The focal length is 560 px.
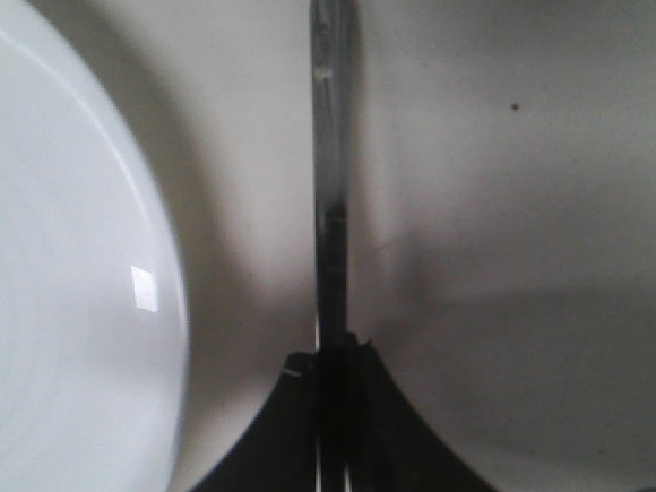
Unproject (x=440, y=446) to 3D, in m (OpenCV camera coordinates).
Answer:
(0.016, 0.028, 0.078)

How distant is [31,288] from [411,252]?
9.5cm

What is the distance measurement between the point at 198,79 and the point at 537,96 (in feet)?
0.249

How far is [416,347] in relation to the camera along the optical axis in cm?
13.2

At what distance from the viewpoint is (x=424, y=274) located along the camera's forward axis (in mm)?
130

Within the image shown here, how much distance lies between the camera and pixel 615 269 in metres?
0.123

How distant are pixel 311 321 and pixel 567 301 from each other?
5.9cm

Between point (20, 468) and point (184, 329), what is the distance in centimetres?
6.4

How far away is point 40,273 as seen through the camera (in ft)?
0.460

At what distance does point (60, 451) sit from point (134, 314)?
43mm

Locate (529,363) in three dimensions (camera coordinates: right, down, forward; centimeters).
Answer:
(4.6, 2.7, 12.9)

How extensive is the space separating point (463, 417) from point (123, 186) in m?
0.095

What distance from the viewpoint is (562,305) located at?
12.6 centimetres

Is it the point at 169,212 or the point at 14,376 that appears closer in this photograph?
the point at 169,212

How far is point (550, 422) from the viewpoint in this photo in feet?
0.427

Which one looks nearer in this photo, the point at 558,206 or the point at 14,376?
the point at 558,206

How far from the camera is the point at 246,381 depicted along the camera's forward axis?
13.9 centimetres

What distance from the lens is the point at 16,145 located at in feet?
0.443

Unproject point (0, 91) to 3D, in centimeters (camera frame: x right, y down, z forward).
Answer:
(-7.7, -3.6, 13.1)

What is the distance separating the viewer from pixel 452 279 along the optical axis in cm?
12.9
